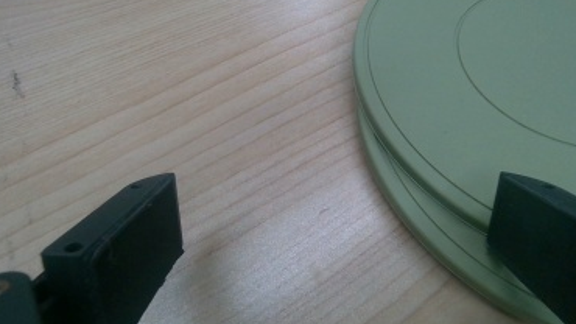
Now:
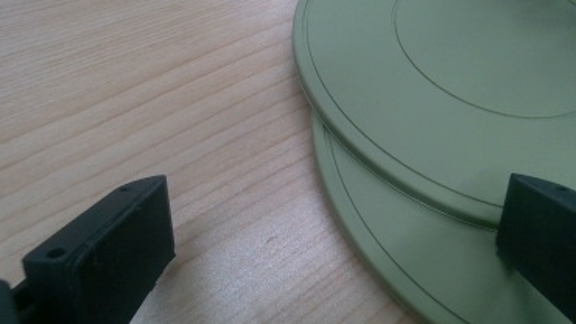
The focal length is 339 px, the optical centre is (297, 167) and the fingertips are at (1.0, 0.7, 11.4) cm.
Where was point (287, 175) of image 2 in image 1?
[335, 154]
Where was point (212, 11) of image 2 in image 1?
[257, 8]
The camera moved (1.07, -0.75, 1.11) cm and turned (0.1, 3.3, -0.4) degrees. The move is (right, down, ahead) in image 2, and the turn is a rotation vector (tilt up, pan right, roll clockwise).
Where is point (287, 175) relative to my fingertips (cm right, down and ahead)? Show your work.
Match in image 1: (335, 154)
Lens distortion: small
With the camera's turn undone = (335, 154) rotated by (-0.1, -3.3, 0.4) degrees = (315, 155)
Shift in x = 315 − 287 = 28 px
Pixels from centre = 315 − 297 = 18 px
Depth = (focal length × move right − pixels from centre × move ahead) ÷ shift = (339 × 1.07 − 18 × 1.11) ÷ 28 = (362.73 − 19.98) ÷ 28 = 342.75 ÷ 28 = 12.2 cm
Right of the camera = (x − centre x) × depth ÷ focal length = (287 − 297) × 12.2 ÷ 339 = -0.4 cm
Down from the camera = (y − centre y) × depth ÷ focal length = (175 − 167) × 12.2 ÷ 339 = 0.3 cm
Offset = (right, down, depth) − fingertips = (-0.4, 0.3, 12.2) − (1.0, 0.7, 11.4) = (-1.4, -0.4, 0.8) cm
Would the fingertips close on that exact spot? maybe
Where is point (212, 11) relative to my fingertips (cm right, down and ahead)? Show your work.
Match in image 1: (257, 8)
Lens distortion: small
With the camera's turn undone = (257, 8) rotated by (-0.1, -3.3, 0.4) degrees = (238, 7)
Shift in x = 238 − 212 = 26 px
Pixels from centre = 238 − 297 = -59 px
Depth = (focal length × move right − pixels from centre × move ahead) ÷ shift = (339 × 1.07 − (-59) × 1.11) ÷ 26 = (362.73 − (-65.49)) ÷ 26 = 428.22 ÷ 26 = 16.5 cm
Right of the camera = (x − centre x) × depth ÷ focal length = (212 − 297) × 16.5 ÷ 339 = -4.1 cm
Down from the camera = (y − centre y) × depth ÷ focal length = (11 − 167) × 16.5 ÷ 339 = -7.6 cm
Offset = (right, down, depth) − fingertips = (-4.1, -7.6, 16.5) − (1.0, 0.7, 11.4) = (-5.1, -8.3, 5.1) cm
Would the fingertips close on that exact spot? no
